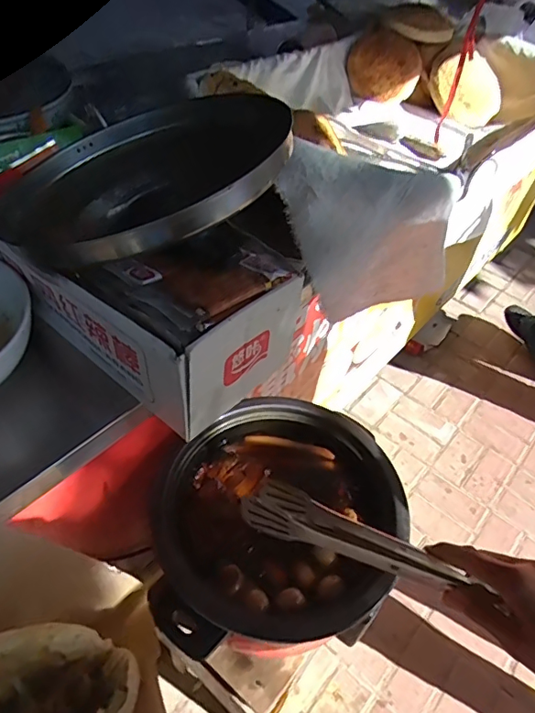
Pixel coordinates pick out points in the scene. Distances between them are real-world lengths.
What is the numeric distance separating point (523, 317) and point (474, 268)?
285mm

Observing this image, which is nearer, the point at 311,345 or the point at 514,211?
the point at 311,345

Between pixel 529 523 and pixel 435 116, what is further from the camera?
pixel 529 523

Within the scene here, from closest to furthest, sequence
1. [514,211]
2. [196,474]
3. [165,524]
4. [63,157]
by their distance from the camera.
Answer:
1. [63,157]
2. [165,524]
3. [196,474]
4. [514,211]

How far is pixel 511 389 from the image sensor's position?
5.736 feet

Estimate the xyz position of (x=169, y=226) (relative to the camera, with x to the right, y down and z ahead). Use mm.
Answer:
(-84, -110, 443)

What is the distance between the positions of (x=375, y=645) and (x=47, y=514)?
862 mm

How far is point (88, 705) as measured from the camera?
0.276m

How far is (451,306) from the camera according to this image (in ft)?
6.637

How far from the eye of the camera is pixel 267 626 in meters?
0.586

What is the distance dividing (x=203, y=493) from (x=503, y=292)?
181.3 cm

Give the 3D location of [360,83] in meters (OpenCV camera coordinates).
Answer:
(0.186, -0.545, 1.043)

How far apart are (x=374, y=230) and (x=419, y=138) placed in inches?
15.48

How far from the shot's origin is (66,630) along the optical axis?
0.278 m

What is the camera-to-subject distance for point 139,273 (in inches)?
18.00

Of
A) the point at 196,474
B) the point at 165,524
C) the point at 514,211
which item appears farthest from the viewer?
the point at 514,211

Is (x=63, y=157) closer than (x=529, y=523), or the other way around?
(x=63, y=157)

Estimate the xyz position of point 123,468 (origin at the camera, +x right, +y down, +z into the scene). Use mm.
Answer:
(-187, 146, 677)

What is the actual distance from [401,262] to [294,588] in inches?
17.35

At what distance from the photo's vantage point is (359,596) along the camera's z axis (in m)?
0.614

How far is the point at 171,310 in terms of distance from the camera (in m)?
0.417

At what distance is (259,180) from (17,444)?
1.188 ft

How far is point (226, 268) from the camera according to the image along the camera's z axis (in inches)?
18.73
